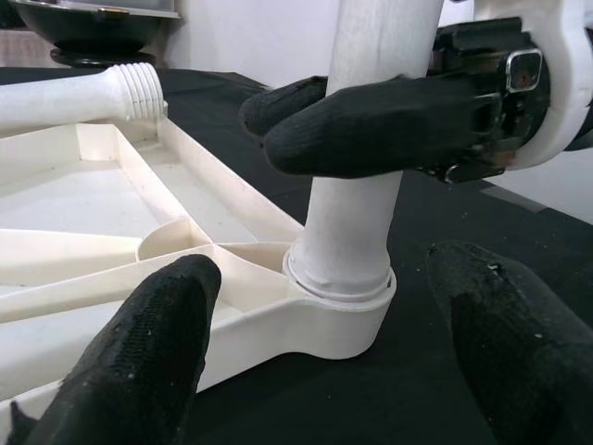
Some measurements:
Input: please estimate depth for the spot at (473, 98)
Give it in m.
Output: 0.105 m
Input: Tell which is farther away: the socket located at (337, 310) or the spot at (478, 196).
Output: The spot at (478, 196)
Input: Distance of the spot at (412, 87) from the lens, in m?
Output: 0.103 m
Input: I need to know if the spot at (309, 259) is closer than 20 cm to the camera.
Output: Yes
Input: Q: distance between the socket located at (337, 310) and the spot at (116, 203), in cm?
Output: 19.7 cm
